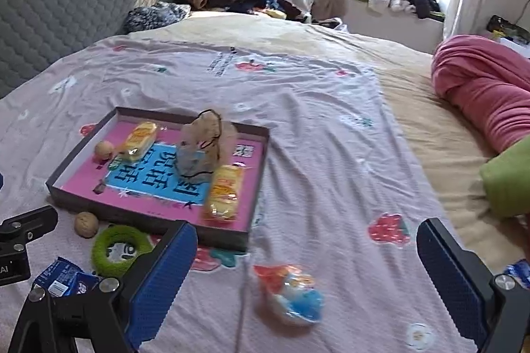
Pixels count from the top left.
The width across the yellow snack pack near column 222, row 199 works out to 1.4 inches.
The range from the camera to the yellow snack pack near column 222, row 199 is 13.2 inches.
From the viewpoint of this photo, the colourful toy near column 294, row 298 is 9.0 inches away.
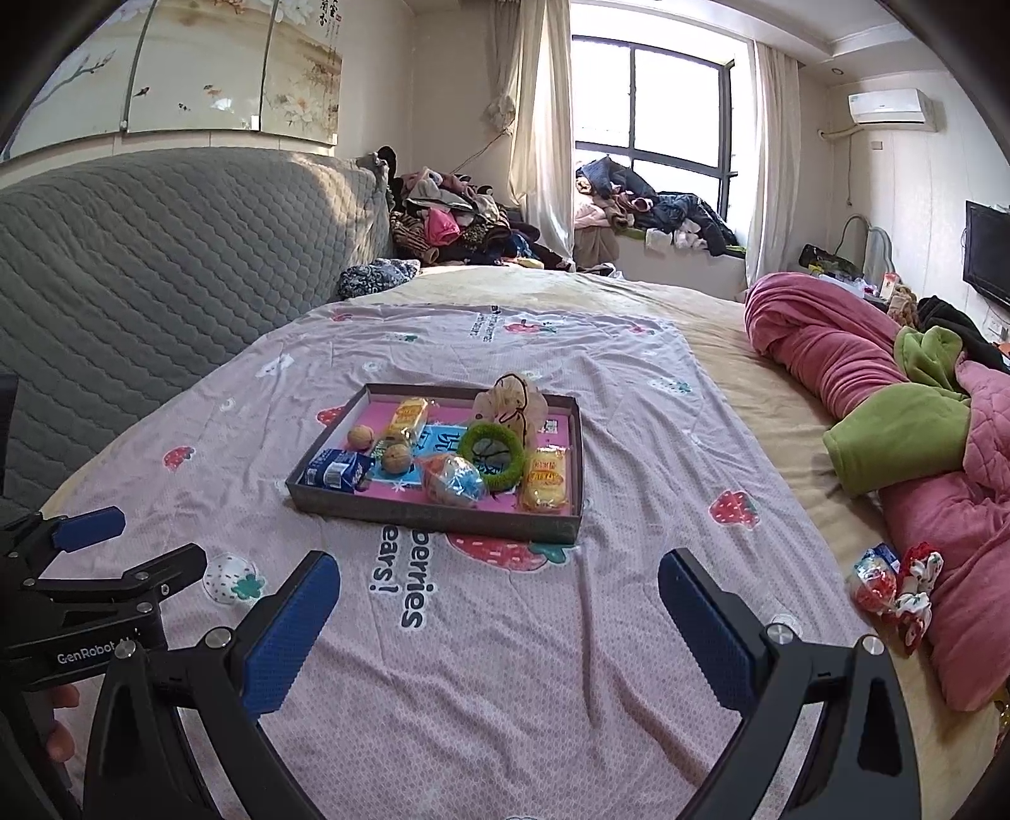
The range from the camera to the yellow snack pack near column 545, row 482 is 14.5 inches.
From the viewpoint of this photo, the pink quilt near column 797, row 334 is 25.7 inches away.
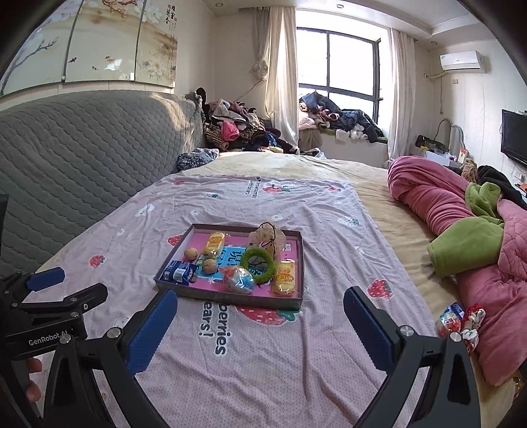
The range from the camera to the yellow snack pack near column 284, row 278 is 15.1 inches.
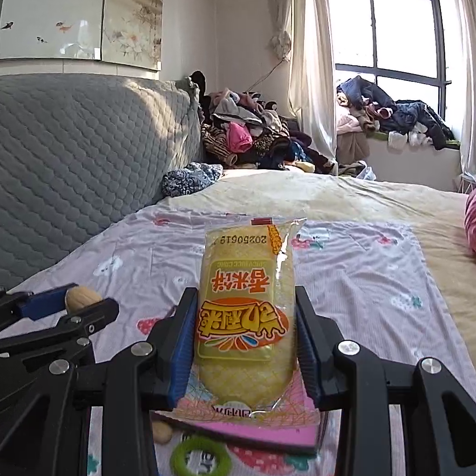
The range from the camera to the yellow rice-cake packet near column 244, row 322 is 3.8 inches.
